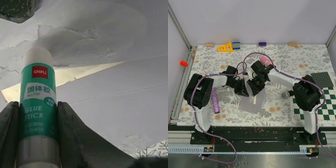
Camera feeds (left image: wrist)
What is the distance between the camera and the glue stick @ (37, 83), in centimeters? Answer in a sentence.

The estimated depth of the glue stick @ (37, 83) from the camera is 14.5 cm.

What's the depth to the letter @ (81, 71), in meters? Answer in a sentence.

In camera coordinates, the letter @ (81, 71) has a depth of 0.184 m.

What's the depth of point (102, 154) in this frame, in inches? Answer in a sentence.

Relative to the camera, point (102, 154) sits at a depth of 3.1 in.

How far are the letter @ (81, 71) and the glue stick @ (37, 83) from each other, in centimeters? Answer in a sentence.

distance from the letter @ (81, 71) to the glue stick @ (37, 83) is roughly 4.5 cm

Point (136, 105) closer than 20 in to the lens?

yes

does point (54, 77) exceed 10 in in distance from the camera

no

